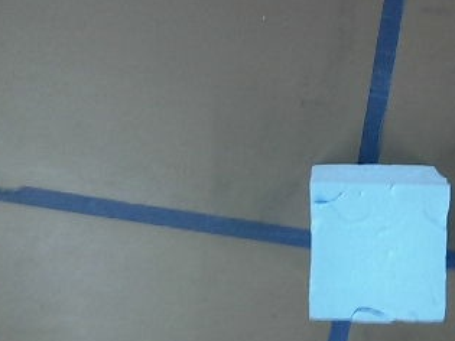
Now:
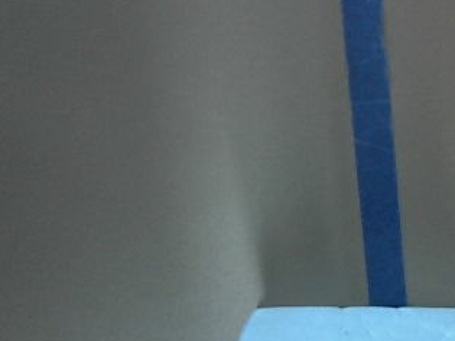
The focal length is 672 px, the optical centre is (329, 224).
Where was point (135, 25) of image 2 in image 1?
out of view
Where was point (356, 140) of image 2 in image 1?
out of view
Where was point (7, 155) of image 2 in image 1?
out of view
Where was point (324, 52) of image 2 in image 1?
out of view
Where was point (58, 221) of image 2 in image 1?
out of view
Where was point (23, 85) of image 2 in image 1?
out of view
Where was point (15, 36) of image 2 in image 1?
out of view
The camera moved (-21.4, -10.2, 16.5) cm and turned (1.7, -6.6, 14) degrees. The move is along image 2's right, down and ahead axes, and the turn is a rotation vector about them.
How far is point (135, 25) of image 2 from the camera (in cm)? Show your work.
Same point in image 1: out of view, so can't triangulate
Estimated depth ≈ 16.9 cm
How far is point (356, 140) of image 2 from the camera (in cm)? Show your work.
Same point in image 1: out of view, so can't triangulate
Estimated depth ≈ 17.1 cm
